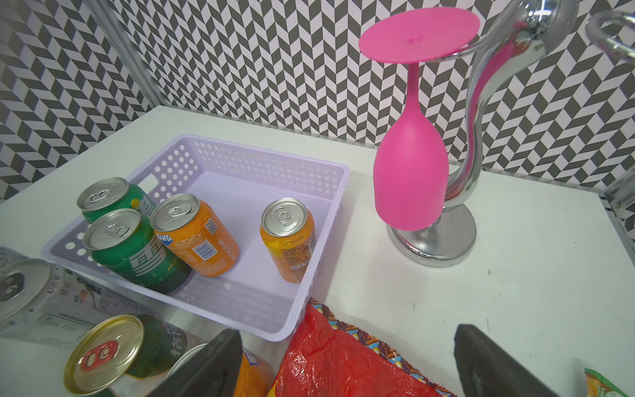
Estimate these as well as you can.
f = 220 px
* **the Fanta can depth from viewpoint:** 0.267m
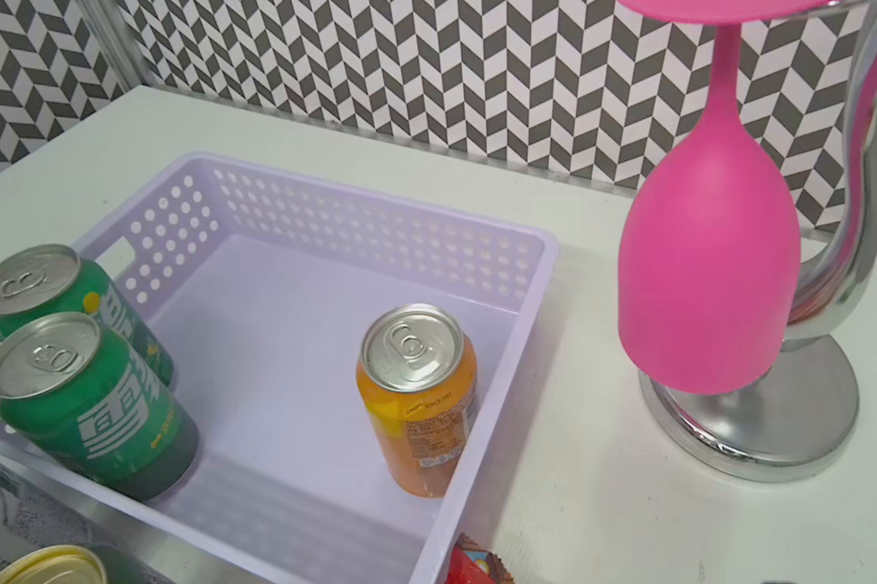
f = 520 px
* **the orange can depth from viewpoint:** 0.264m
